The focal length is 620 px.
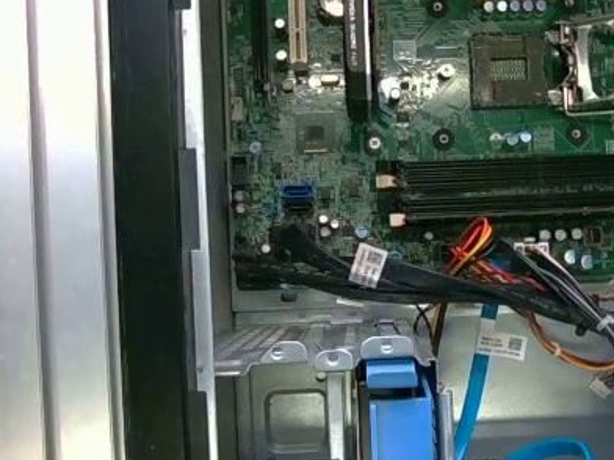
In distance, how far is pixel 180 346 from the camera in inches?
7.58

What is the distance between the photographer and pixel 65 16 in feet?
1.263

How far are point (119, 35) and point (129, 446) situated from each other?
12.6 cm

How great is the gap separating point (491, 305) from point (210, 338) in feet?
0.483

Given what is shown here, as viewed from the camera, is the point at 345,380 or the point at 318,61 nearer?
the point at 345,380

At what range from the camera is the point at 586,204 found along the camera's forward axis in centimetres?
32.9

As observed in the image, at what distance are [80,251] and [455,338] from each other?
0.737ft

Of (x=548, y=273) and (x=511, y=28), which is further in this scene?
(x=511, y=28)

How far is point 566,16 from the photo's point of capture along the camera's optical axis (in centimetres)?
34.2

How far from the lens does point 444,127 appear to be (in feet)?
1.128

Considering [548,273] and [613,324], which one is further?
[548,273]

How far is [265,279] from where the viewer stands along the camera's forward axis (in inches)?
13.43

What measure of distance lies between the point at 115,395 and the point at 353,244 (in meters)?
0.166

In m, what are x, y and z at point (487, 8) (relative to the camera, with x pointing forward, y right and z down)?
(0.339, 0.100, -0.123)

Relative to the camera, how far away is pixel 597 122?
338mm

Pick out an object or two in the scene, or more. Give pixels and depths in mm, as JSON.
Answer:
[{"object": "disk", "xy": [397, 420], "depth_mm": 203}]

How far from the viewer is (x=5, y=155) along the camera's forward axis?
0.383m

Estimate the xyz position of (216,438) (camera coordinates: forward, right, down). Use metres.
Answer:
(0.198, -0.028, 0.066)
